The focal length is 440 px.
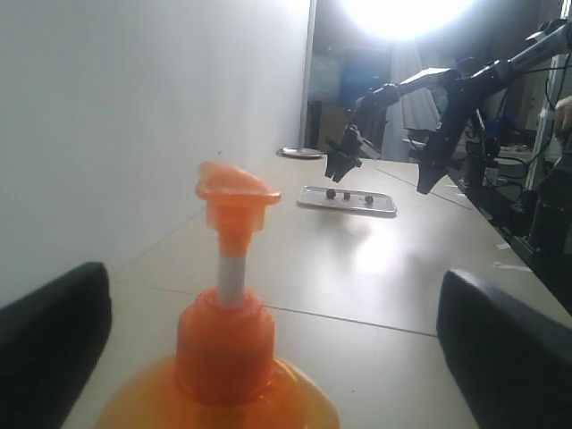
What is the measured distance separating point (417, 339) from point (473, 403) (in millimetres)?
506

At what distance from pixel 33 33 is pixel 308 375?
1.519 ft

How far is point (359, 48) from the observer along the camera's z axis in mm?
2991

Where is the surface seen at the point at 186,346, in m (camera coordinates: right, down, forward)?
(-0.033, 0.050, 0.147)

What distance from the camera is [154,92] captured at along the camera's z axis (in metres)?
0.72

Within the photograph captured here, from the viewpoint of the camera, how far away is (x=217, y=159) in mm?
1077

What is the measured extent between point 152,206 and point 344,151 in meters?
0.51

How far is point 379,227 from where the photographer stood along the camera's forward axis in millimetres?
998

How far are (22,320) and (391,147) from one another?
3262 mm

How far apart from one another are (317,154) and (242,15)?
0.79 m

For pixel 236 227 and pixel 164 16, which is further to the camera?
pixel 164 16

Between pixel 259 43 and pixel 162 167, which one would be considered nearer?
pixel 162 167

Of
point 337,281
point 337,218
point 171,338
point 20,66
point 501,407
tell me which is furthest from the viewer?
point 337,218

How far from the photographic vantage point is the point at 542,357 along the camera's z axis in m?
0.08

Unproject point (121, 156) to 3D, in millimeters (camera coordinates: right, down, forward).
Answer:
(-238, -55, 644)

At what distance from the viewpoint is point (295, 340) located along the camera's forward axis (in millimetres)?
554

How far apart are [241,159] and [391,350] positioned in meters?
0.83

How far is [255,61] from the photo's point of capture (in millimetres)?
1298

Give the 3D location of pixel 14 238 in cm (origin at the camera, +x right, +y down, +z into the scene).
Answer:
(-28.2, 4.5, 46.4)

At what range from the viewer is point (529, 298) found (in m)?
0.71

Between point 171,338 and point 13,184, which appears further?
point 171,338

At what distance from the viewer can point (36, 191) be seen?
485 millimetres

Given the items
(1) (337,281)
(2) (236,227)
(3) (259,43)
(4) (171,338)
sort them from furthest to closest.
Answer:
1. (3) (259,43)
2. (1) (337,281)
3. (4) (171,338)
4. (2) (236,227)
